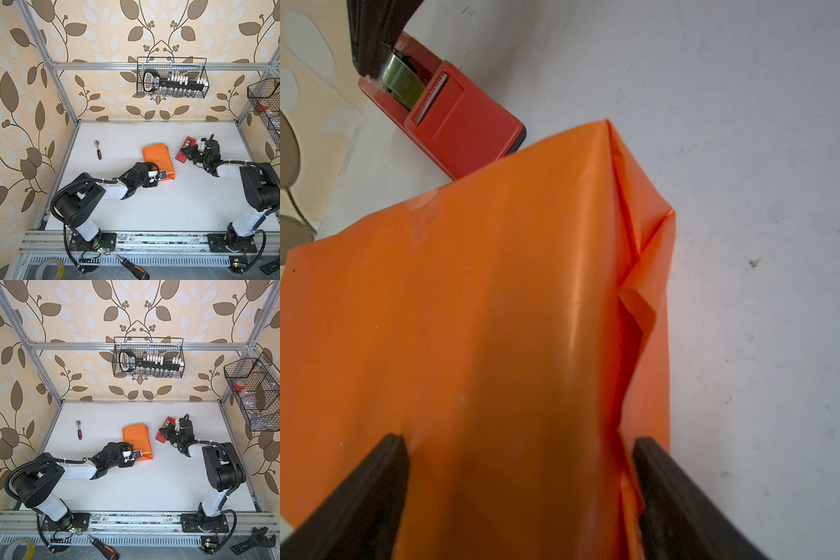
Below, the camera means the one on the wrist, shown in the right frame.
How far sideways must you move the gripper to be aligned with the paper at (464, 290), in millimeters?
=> Left 18 mm
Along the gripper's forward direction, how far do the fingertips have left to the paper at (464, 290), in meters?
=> About 0.031 m
